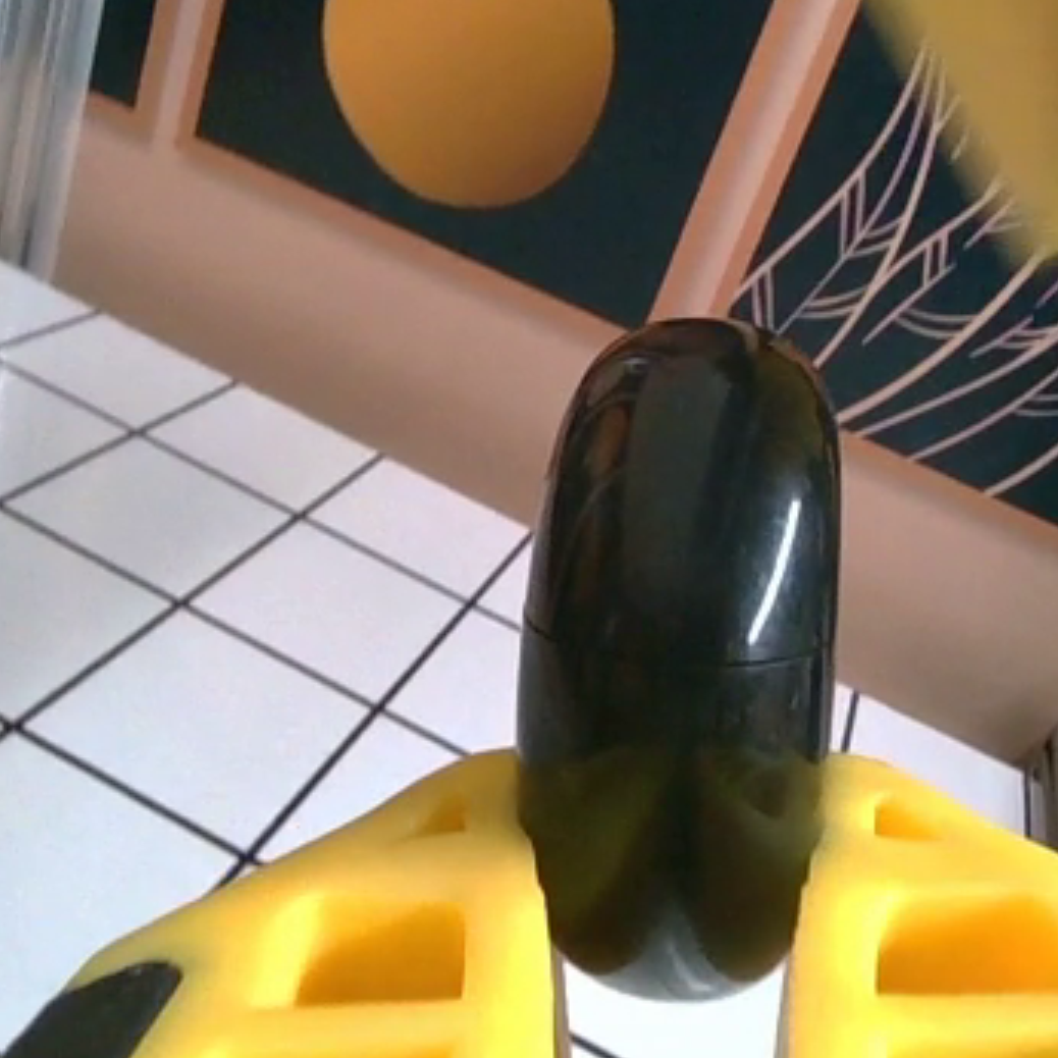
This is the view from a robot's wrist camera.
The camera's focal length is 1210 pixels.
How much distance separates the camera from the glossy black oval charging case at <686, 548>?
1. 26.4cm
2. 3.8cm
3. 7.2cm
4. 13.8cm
3
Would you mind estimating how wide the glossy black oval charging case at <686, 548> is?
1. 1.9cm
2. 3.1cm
1
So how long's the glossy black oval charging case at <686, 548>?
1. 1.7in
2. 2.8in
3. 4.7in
1
